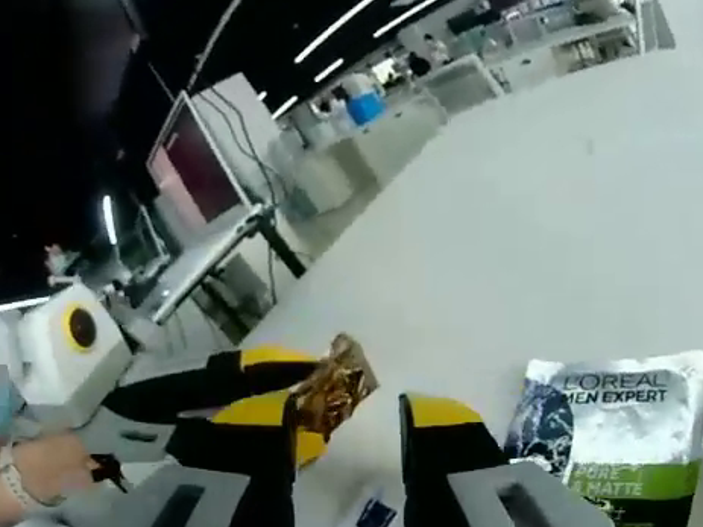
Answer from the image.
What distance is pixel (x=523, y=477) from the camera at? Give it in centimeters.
5.6 centimeters
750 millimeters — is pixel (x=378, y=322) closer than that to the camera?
yes
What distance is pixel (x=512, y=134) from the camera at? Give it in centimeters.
51.1 centimeters
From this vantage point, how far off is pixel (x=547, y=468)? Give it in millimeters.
115 millimeters
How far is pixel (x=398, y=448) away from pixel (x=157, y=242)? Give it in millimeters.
1327 millimeters
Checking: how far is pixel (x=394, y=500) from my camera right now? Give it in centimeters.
15.4 centimeters
